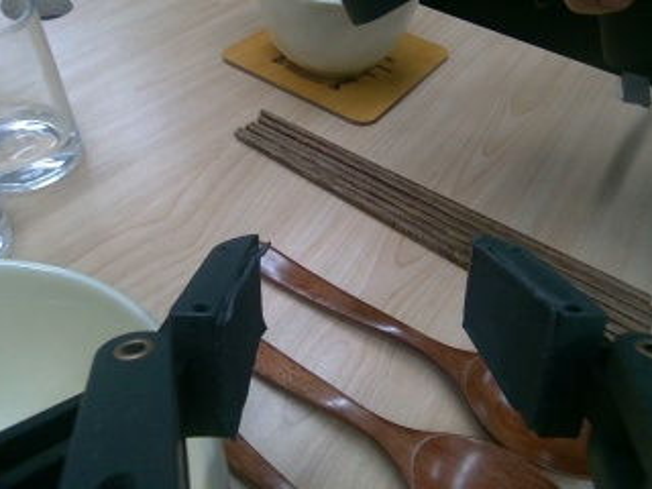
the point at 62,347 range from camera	12.5cm
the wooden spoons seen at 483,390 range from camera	18.5cm
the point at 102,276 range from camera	21.2cm
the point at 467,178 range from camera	27.9cm
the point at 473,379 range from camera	18.7cm
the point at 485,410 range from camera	18.1cm
